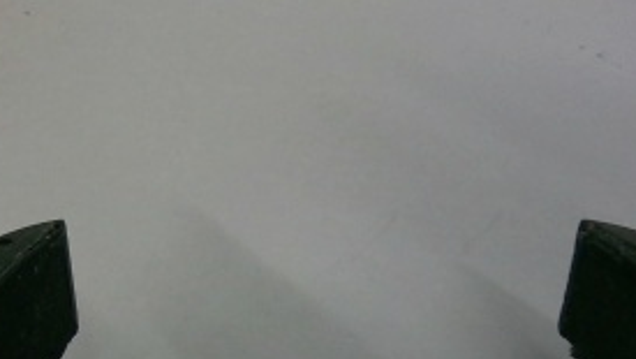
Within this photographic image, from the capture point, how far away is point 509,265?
4.74 inches

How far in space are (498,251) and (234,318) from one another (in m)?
0.064

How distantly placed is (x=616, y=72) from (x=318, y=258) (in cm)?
10.1

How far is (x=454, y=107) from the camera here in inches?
5.76

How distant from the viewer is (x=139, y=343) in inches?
4.43

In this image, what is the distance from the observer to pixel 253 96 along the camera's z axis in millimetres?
152

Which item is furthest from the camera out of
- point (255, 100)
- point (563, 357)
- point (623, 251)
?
point (255, 100)

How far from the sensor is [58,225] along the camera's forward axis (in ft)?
0.267

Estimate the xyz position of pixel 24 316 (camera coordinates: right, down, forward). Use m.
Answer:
(-0.042, 0.020, 0.068)

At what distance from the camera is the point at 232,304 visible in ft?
0.385

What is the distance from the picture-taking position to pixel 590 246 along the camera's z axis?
83mm

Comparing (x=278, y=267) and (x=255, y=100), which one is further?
(x=255, y=100)

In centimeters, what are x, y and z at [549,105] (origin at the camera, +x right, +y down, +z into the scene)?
(6.3, -2.0, 14.5)

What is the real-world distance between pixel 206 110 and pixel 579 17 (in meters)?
0.117

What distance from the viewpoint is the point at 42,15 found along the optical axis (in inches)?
7.04

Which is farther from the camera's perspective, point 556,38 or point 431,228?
point 556,38

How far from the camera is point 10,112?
15.4cm

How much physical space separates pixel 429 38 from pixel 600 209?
7.0 centimetres

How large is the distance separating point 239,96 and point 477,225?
0.253 ft

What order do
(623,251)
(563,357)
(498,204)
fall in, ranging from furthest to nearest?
(498,204), (563,357), (623,251)

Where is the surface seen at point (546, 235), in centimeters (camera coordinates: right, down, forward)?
(5.4, 1.3, 12.4)

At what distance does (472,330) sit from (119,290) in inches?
3.30
